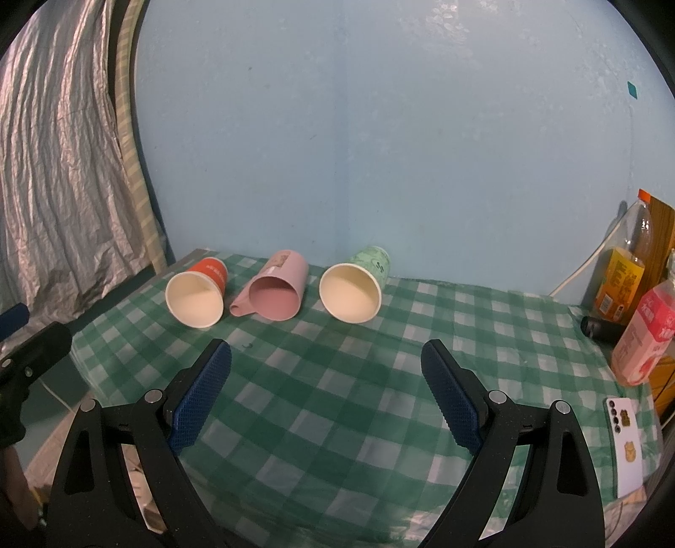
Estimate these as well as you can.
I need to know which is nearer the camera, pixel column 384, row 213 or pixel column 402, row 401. That would be pixel column 402, row 401.
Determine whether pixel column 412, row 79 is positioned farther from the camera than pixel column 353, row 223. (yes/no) No.
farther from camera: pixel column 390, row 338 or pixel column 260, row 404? The farther one is pixel column 390, row 338.
